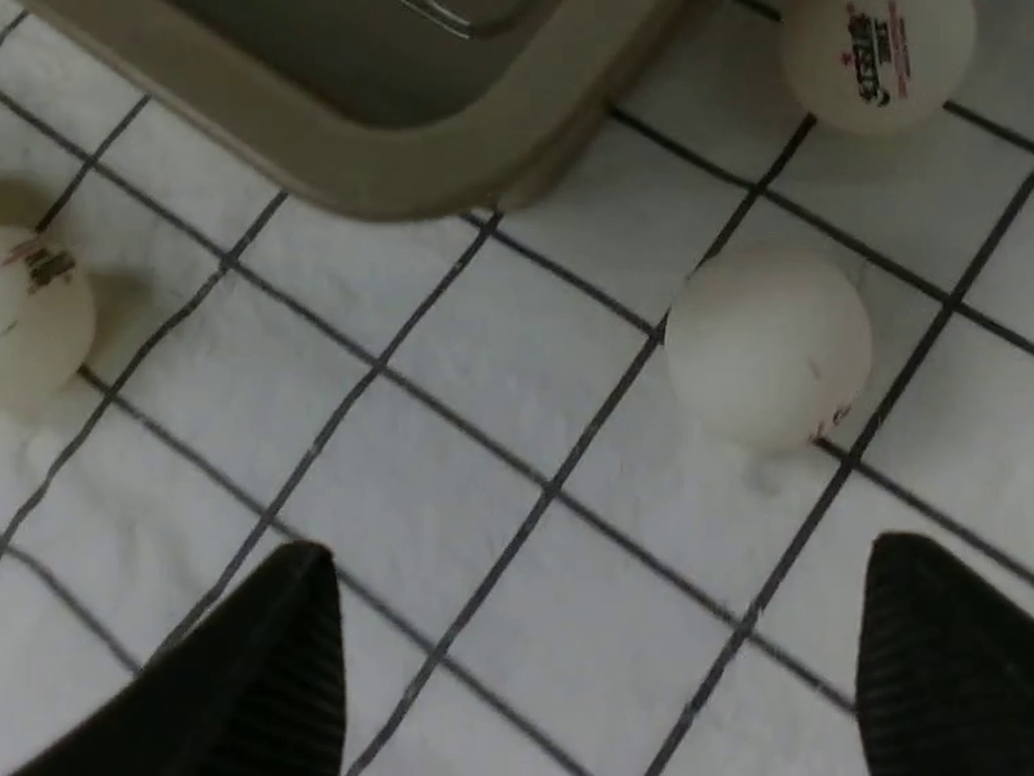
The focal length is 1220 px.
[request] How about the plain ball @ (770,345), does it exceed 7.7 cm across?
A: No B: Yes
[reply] A
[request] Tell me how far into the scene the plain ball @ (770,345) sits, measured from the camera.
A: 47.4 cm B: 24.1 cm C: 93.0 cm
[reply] B
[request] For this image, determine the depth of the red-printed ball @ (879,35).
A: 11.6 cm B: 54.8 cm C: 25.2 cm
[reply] C
